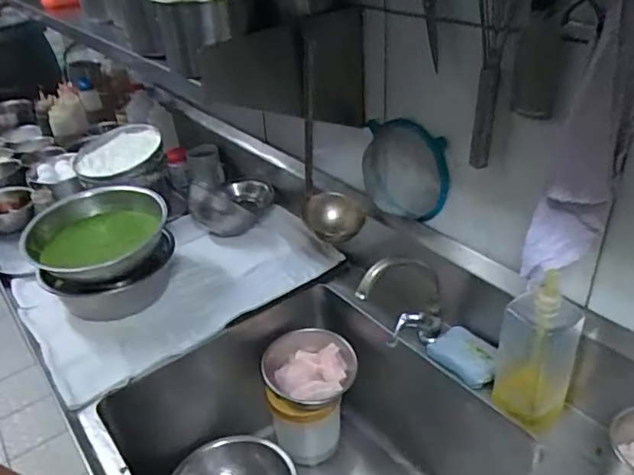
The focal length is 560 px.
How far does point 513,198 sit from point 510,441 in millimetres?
463

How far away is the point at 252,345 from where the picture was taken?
1176mm

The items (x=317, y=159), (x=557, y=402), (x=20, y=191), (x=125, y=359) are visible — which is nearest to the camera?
(x=557, y=402)

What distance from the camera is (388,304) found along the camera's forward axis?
101.0 cm

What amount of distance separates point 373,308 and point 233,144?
2.257 feet

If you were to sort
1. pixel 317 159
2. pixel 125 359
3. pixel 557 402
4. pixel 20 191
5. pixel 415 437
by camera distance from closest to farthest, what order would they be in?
pixel 557 402
pixel 125 359
pixel 415 437
pixel 317 159
pixel 20 191

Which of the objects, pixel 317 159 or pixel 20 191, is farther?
pixel 20 191

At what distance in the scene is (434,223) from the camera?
40.88 inches

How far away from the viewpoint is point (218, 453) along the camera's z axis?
3.802 feet

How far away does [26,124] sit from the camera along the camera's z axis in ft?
6.242

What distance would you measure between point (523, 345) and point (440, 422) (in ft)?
1.259

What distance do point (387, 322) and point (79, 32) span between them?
0.969 m

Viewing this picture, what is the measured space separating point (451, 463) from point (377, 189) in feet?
1.866

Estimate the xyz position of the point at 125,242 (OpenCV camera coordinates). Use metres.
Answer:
(-0.372, 0.010, 1.084)

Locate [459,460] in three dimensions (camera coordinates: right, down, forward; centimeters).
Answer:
(28.2, 44.1, 110.5)

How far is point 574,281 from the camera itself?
0.780 meters

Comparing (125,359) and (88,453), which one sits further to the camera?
(125,359)

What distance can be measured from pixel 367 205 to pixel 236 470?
2.020 feet

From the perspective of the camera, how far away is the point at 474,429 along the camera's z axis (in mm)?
1076

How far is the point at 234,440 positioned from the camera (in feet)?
3.859

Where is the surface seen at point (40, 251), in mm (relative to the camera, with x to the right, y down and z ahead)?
(-564, 29, 1137)

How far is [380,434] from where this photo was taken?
1.207 m
